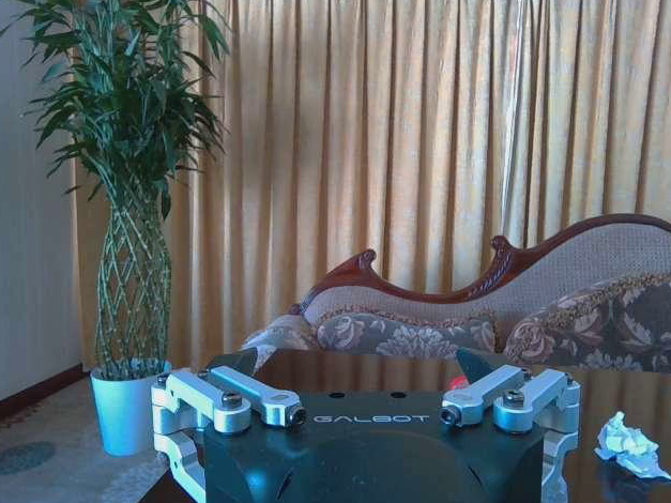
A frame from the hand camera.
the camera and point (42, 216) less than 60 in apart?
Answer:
No
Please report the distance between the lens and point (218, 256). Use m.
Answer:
Approximately 2.472 m
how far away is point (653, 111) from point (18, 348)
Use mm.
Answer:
Approximately 3498 mm
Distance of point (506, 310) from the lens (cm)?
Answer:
Approximately 170.2 cm
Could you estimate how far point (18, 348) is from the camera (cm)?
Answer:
Approximately 214.1 cm
